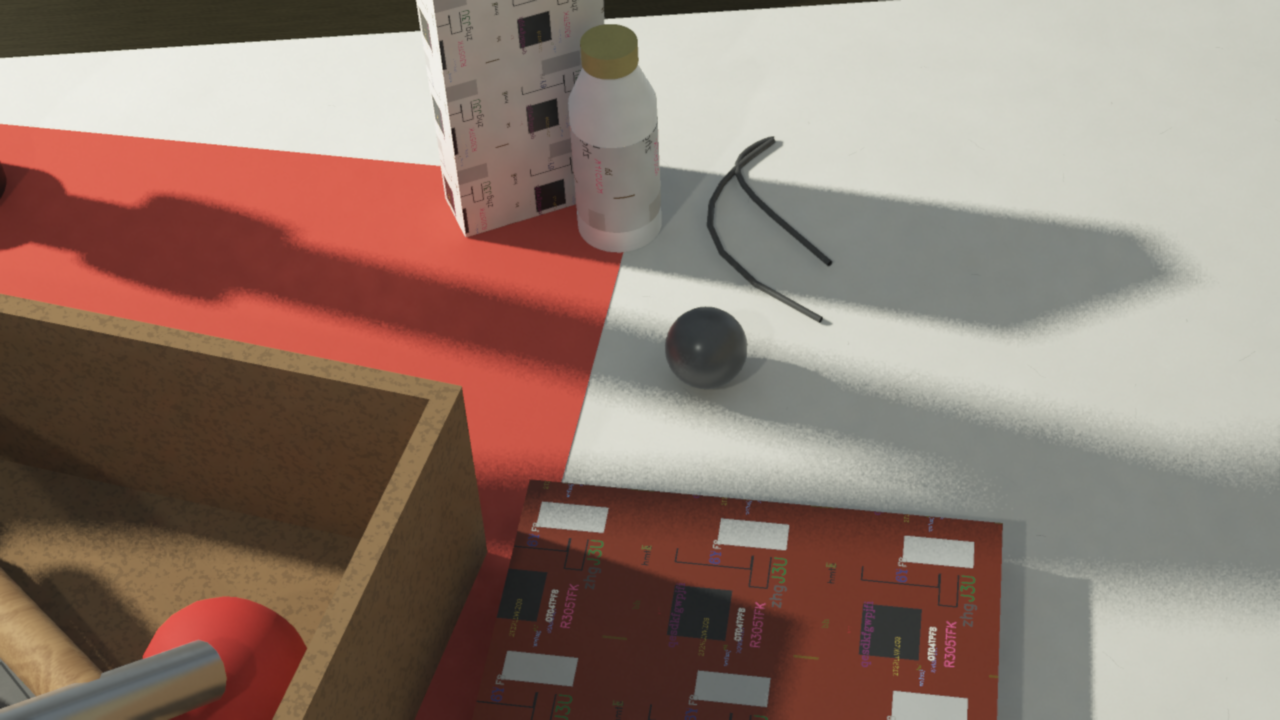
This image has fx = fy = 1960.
Q1. Find the difference in distance from the camera, point (599, 48) versus point (852, 663).
A1. approx. 139 mm

Q2. Guess how far the bottle @ (615, 143) is from the lens.
A2. approx. 1034 mm

Q3. Let me know the depth of the ball @ (706, 347).
A3. approx. 990 mm

Q4. Is point (890, 53) or is point (659, 388) the farther one from the camera?
A4. point (890, 53)

Q5. At what distance from the camera does point (821, 478) appear?
A5. approx. 978 mm

